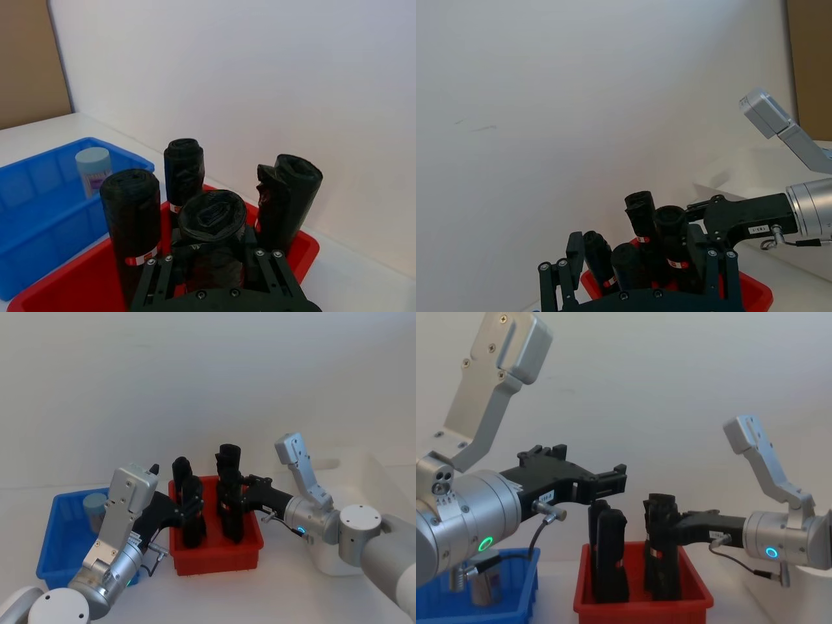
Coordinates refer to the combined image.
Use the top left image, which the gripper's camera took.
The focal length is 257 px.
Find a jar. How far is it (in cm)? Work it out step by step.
Pixel: (93, 167)
Opposite edges: (80, 175), (111, 165)
Span in pixels = √((111 − 80)² + (175 − 165)²) = 33 px
Actual span ≈ 4.7 cm
Depth = focal length × actual span ÷ span in pixels = 257 × 4.7 ÷ 33 = 36.6 cm
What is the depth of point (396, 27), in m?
0.24
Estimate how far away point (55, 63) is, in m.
0.70
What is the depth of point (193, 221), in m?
0.15
